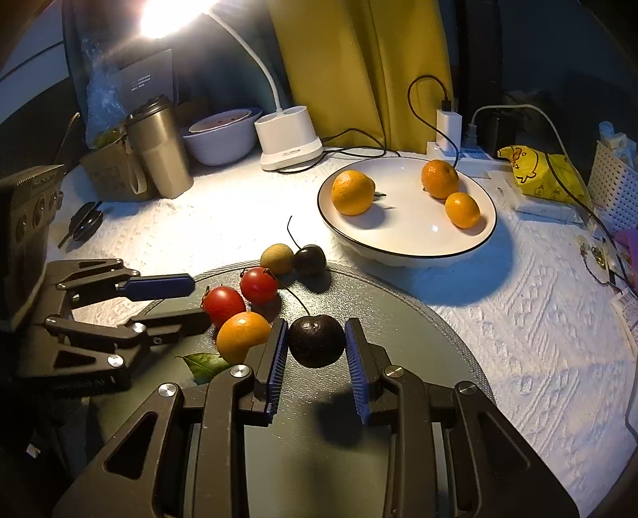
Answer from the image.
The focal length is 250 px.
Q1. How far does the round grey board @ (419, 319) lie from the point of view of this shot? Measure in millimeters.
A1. Approximately 155 mm

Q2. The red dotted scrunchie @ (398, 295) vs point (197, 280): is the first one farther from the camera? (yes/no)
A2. There isn't a red dotted scrunchie in this view.

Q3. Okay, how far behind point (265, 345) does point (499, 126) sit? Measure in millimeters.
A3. Approximately 132 mm

